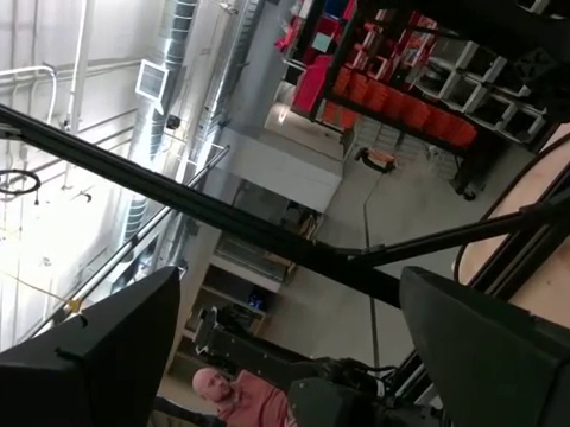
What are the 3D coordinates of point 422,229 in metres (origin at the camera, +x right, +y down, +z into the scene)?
(1.043, 0.124, 3.054)

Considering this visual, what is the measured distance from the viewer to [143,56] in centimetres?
383.8

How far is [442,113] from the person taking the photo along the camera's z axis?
2.434 metres

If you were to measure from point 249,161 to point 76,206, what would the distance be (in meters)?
2.488

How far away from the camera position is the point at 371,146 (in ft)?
8.793

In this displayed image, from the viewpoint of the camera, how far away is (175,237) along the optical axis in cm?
500.0

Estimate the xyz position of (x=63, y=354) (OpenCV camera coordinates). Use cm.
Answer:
(-3.4, 2.2, 5.6)

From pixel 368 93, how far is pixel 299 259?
202.8cm

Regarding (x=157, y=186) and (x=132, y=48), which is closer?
(x=157, y=186)

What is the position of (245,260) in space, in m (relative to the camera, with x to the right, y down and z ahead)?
(-0.555, 0.636, 5.172)

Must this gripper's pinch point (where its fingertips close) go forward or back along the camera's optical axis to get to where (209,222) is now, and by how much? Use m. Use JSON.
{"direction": "forward", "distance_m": 0.506}

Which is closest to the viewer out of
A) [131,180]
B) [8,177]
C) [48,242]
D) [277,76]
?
[131,180]

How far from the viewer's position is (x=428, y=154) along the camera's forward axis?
2.871 m

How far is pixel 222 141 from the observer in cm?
545.0

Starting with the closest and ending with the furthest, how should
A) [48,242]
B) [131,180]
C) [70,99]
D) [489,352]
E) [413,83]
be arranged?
[489,352], [131,180], [413,83], [70,99], [48,242]

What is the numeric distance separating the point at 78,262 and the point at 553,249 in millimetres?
4604

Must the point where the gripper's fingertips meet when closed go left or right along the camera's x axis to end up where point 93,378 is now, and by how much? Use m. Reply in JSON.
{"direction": "left", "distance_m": 0.031}

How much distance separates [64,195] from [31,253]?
61.2 centimetres

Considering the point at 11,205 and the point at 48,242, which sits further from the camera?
the point at 48,242

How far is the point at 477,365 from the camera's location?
78 mm

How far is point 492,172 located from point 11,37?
10.232 feet

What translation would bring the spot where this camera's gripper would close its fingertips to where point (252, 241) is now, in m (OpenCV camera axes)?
(-0.055, 0.026, 0.507)

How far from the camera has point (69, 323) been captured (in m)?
0.066

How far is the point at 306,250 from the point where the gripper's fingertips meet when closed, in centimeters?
50.7

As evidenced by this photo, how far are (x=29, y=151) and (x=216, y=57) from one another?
2.809 m

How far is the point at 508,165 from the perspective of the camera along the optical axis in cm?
230.9

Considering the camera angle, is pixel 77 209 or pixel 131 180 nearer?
pixel 131 180
